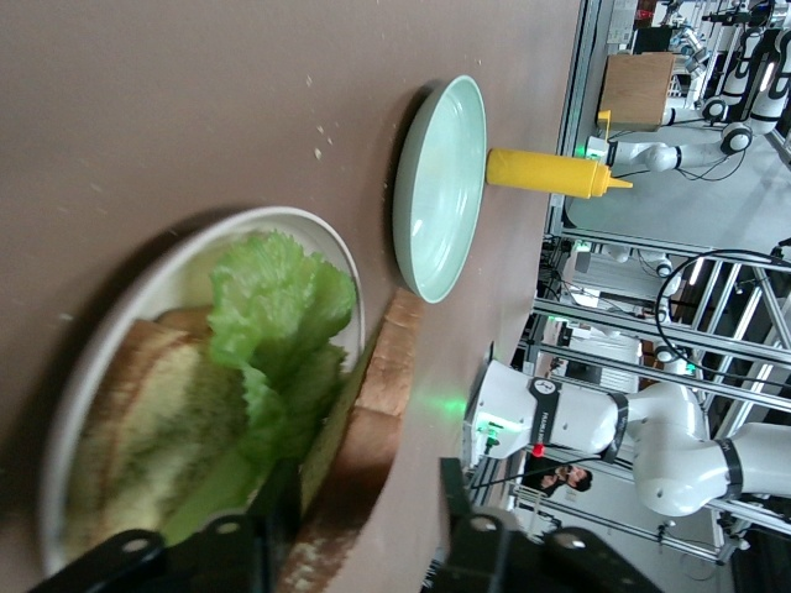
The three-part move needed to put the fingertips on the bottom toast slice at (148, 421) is eight centimetres to the left, two centimetres up and one centimetre forward.
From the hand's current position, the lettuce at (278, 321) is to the left.
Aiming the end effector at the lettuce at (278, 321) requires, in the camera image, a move up.
